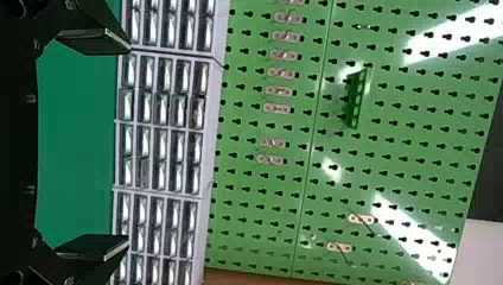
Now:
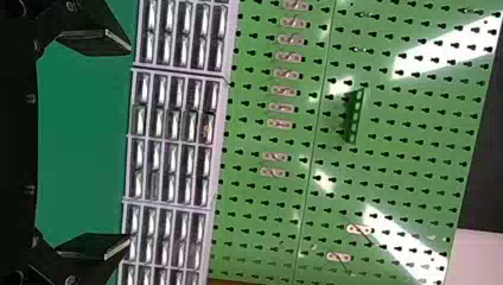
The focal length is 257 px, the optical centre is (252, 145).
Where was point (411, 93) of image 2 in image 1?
[419, 73]
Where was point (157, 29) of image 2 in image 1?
[142, 5]
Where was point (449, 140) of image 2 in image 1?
[460, 125]
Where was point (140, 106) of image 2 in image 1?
[127, 89]
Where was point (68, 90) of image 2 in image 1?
[41, 71]
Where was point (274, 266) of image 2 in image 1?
[272, 256]
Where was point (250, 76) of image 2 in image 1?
[246, 58]
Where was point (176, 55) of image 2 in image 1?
[163, 34]
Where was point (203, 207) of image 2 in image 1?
[195, 195]
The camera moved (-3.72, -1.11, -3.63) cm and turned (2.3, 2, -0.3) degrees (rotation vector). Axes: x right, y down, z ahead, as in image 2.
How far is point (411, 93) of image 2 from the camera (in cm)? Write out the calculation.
Match in image 1: (419, 73)
Lens distortion: small
With the camera's turn undone = (419, 73) rotated by (-2.3, -2, 0.3) degrees = (405, 86)
Shift in y = 86 - 93 = -7 px, too small to triangulate
Depth by eye ≈ 77.2 cm
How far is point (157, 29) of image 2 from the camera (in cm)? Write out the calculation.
Match in image 1: (142, 5)
Lens distortion: small
With the camera's turn undone = (142, 5) rotated by (-2.3, -2, 0.3) degrees = (134, 15)
Shift in x = 134 - 157 = -23 px
Pixels from centre = 134 - 252 = -118 px
Depth = (focal length * move right - pixels from centre * move ahead) / shift = (257 * (-3.72) - (-118) * (-3.63)) / (-23) = (-956.04 - 428.34) / (-23) = -1384.38 / (-23) = 60.2 cm
